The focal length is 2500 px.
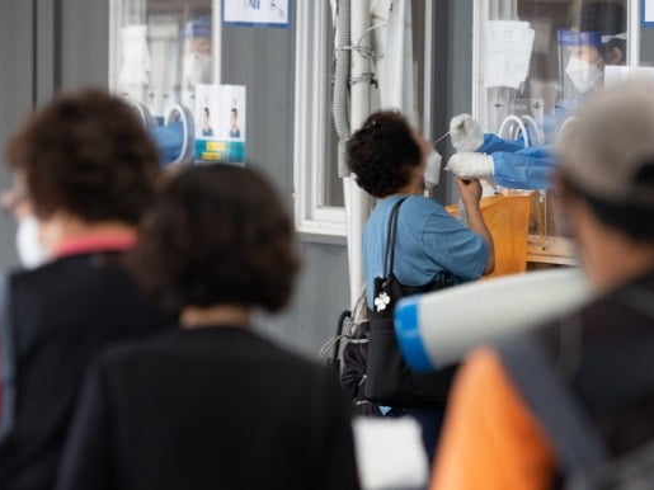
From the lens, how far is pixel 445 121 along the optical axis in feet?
38.7

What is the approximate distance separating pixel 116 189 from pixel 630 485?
1.68 metres

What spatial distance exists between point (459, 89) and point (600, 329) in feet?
28.4

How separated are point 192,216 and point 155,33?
12.1 metres

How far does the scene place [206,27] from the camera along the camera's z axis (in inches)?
590

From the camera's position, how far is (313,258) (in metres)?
13.4

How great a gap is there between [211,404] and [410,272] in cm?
470

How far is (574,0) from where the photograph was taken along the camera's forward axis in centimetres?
1088

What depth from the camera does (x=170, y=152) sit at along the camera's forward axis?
14.4 m

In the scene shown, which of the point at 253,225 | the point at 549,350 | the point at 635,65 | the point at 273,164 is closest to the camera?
the point at 549,350

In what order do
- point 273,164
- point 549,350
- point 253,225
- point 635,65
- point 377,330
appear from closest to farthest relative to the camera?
point 549,350
point 253,225
point 377,330
point 635,65
point 273,164

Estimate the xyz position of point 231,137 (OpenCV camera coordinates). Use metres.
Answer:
(-0.54, -0.61, 14.28)

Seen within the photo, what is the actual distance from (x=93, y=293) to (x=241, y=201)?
0.50m

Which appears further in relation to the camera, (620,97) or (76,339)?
(76,339)

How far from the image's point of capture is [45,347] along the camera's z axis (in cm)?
431

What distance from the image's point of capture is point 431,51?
11.8 m

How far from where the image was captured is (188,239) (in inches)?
153

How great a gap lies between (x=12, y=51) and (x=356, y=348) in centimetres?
952

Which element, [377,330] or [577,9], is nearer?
[377,330]

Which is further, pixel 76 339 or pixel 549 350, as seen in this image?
pixel 76 339

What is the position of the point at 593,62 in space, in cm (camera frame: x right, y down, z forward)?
(113, -77, 1062)

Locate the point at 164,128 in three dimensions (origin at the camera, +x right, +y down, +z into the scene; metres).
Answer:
(-0.99, -0.71, 15.27)

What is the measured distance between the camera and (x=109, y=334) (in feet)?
14.2
